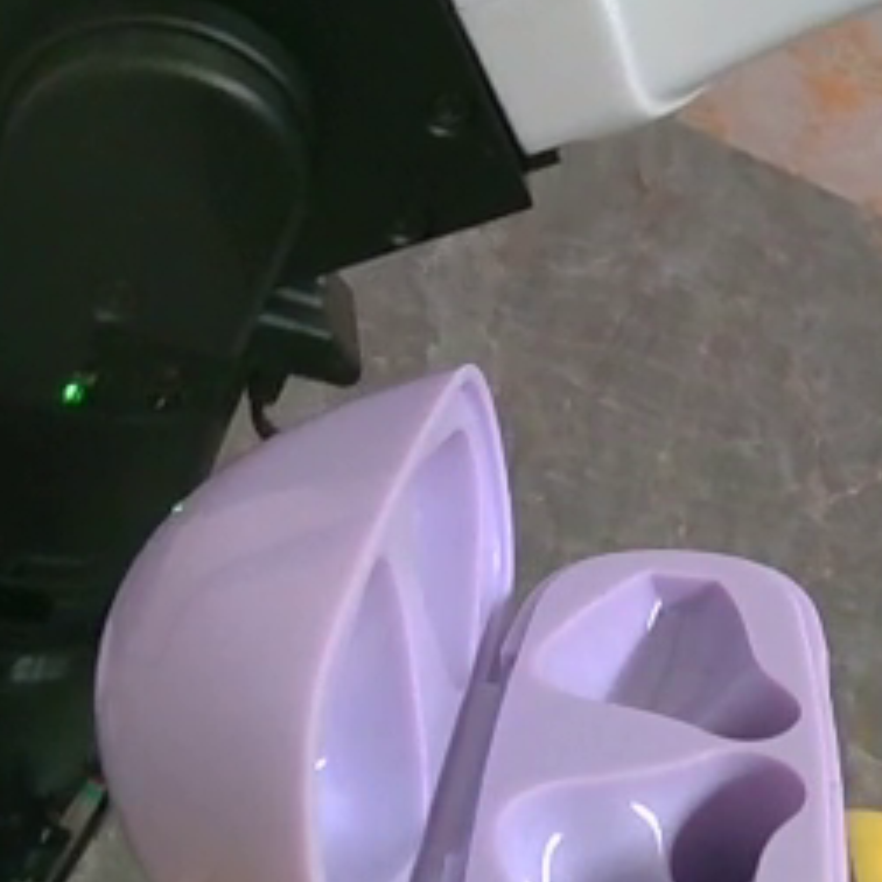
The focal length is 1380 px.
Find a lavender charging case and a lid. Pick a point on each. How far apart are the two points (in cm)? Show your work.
Lavender charging case: pixel (565, 803), depth: about 7.3 cm
Lid: pixel (302, 621), depth: about 6.1 cm
Gap across the image: about 1.6 cm
Depth gap = 7.3 - 6.1 = 1.2 cm
Distance = sqrt(gap across the image^2 + depth gap^2) = sqrt(1.6^2 + 1.2^2) = 2.0 cm
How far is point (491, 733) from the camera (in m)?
0.079
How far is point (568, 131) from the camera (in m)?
0.171
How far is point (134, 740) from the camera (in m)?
0.063
